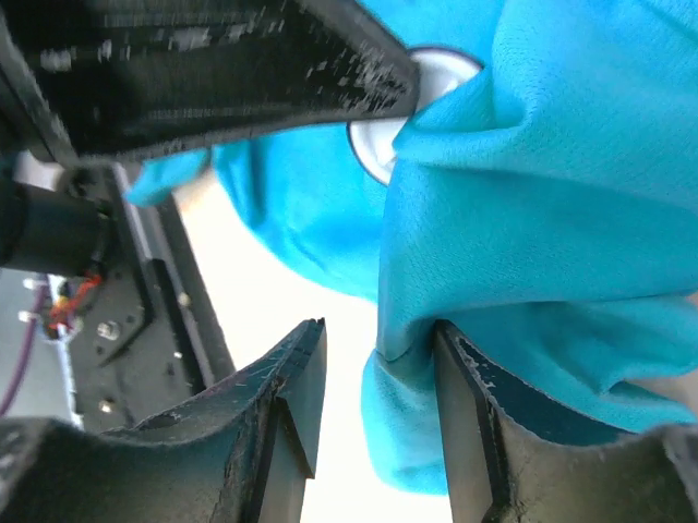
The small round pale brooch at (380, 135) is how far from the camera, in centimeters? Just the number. 12.8
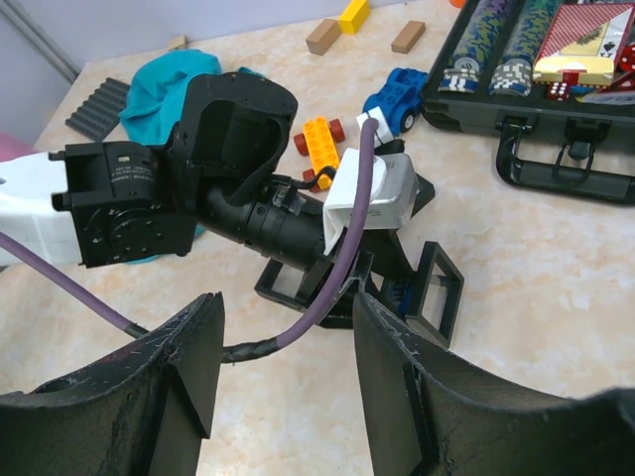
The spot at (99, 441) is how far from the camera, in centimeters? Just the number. 5.3
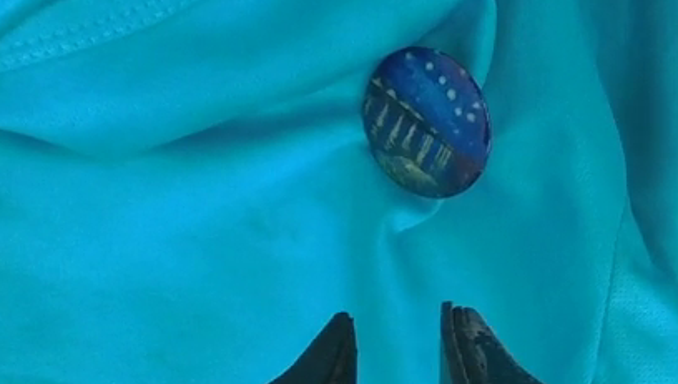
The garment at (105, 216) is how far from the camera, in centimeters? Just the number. 21.2
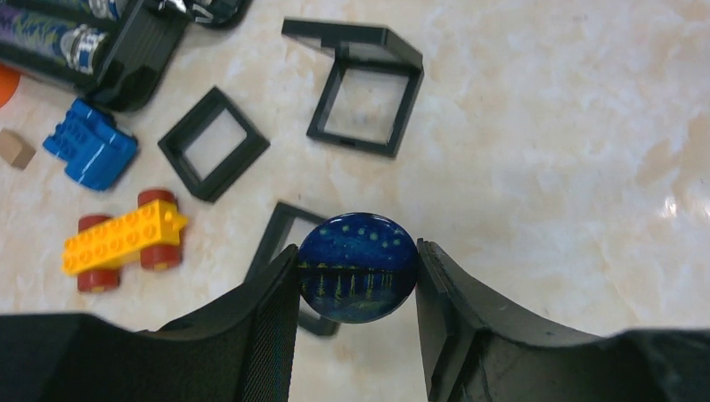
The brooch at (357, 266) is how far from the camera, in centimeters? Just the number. 12.8
